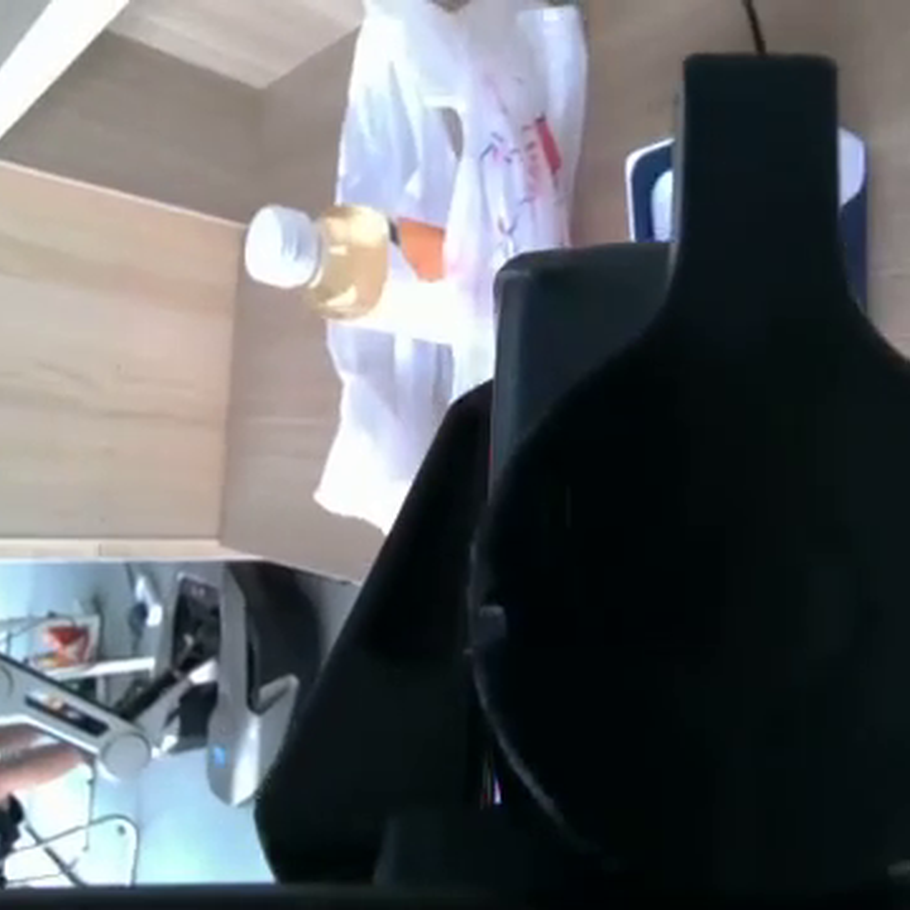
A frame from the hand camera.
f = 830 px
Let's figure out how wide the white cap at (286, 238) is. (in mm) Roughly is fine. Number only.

39

